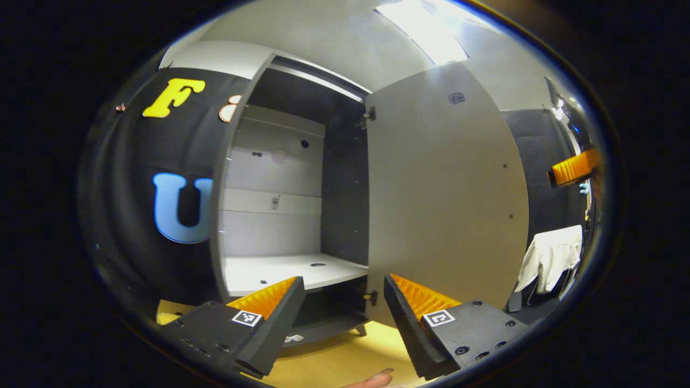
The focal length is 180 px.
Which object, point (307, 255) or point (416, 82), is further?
point (307, 255)

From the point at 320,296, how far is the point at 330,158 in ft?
2.084

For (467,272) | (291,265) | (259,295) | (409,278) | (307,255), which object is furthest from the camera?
(307,255)

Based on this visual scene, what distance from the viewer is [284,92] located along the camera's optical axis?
18.19 inches

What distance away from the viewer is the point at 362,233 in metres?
0.478

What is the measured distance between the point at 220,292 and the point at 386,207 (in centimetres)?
40.7

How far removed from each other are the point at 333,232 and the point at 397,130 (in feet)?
1.402

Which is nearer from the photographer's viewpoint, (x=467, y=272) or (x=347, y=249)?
(x=467, y=272)

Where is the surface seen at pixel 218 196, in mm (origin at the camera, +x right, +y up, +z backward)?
(-188, -1, -211)

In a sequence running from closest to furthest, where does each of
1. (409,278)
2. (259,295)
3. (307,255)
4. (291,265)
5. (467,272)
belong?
(259,295) → (467,272) → (409,278) → (291,265) → (307,255)

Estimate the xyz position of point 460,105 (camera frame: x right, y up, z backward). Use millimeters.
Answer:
(252, 220, -257)

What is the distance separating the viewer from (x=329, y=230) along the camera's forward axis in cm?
61.6

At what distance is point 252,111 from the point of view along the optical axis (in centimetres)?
54.1

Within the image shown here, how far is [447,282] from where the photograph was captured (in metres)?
0.260

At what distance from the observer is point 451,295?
24.4 cm

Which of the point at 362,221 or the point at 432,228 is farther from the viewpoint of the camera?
the point at 362,221

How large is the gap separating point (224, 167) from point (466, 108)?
0.476 meters

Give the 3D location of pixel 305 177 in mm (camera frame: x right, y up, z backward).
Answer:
(-149, 86, -665)

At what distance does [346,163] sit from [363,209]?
19.6cm

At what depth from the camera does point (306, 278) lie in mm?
355

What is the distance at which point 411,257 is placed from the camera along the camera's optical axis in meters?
0.337

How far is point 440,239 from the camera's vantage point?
0.292m

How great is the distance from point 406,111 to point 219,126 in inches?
31.02
